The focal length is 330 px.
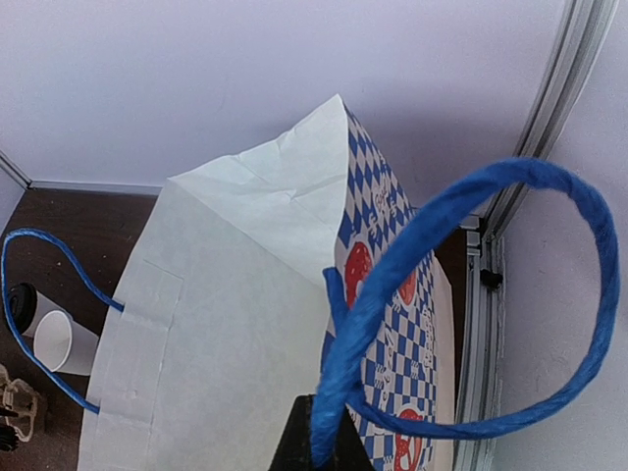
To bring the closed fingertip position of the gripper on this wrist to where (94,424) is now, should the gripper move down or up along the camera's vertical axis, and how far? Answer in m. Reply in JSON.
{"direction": "down", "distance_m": 0.066}

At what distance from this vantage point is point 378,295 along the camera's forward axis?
0.066 m

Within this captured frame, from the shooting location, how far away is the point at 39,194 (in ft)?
2.183

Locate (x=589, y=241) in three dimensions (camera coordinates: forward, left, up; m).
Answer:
(0.223, -0.234, -0.008)

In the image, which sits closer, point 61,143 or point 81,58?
point 81,58

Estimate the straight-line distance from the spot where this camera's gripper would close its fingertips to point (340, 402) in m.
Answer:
0.027

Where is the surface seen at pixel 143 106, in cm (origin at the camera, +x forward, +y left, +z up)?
(41.5, 25.5, 18.4)

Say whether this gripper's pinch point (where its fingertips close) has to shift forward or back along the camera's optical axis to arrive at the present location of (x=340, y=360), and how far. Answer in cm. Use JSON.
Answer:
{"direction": "back", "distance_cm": 2.4}

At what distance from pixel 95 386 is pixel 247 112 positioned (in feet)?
1.137

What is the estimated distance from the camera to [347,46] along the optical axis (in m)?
0.292

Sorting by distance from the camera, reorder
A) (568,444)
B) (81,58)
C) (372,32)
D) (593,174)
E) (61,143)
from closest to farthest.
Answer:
(568,444) < (593,174) < (372,32) < (81,58) < (61,143)

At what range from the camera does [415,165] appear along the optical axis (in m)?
0.416

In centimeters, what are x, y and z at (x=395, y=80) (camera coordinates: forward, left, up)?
(31.4, -8.0, 15.7)

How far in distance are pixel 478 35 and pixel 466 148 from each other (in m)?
0.149

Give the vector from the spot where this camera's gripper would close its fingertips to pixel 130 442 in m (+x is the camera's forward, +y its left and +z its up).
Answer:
(0.073, 0.125, -0.083)

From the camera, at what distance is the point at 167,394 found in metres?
0.201

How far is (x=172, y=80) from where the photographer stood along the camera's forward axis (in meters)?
0.368

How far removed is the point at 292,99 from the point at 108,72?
0.273 m

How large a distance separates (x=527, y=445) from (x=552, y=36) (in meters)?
0.403

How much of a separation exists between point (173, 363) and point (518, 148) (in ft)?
1.349

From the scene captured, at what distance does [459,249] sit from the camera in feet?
1.472

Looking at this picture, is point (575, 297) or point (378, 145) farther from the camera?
point (378, 145)

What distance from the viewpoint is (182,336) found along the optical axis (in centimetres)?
22.6

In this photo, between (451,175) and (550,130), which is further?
(451,175)

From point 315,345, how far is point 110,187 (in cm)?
57.7

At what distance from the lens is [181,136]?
0.462 metres

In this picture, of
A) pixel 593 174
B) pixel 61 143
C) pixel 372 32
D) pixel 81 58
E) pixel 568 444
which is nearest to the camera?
pixel 568 444
